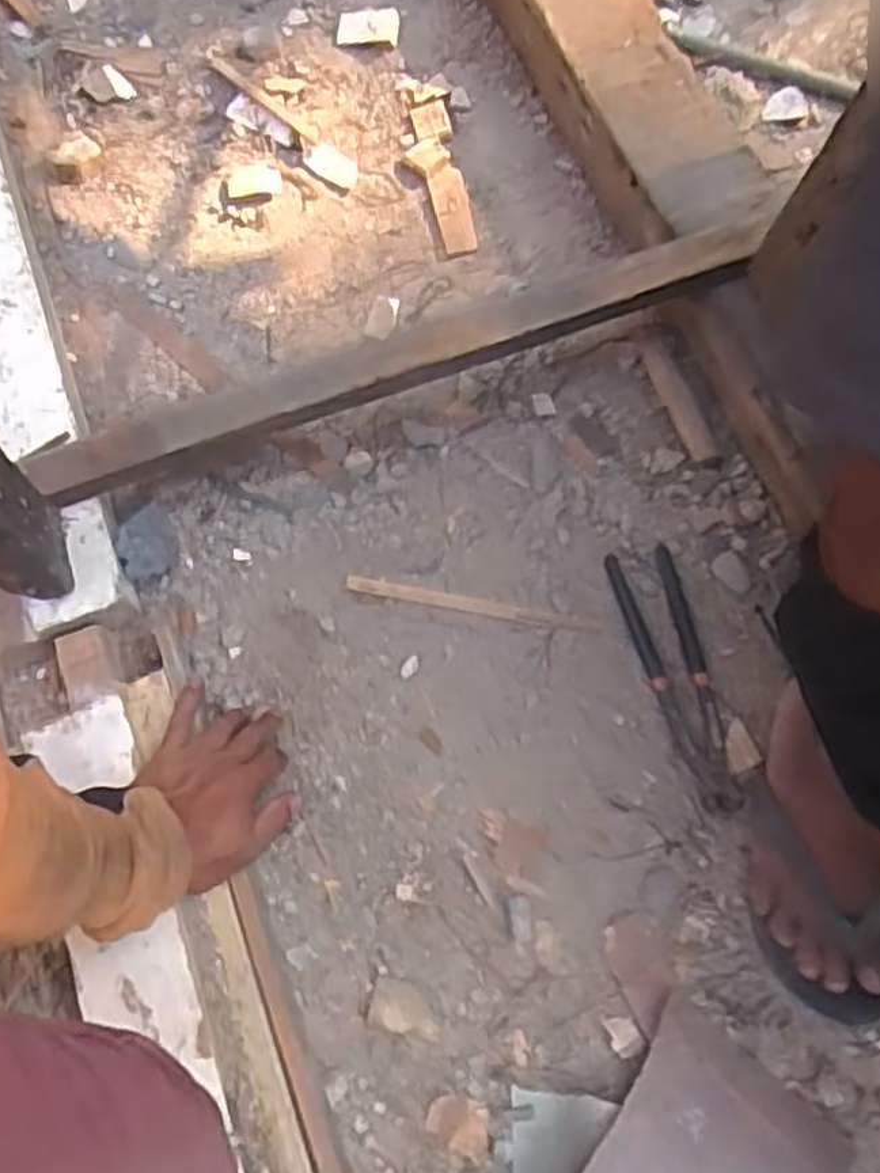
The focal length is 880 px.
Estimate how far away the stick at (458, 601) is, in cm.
75.7
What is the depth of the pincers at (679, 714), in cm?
72.4
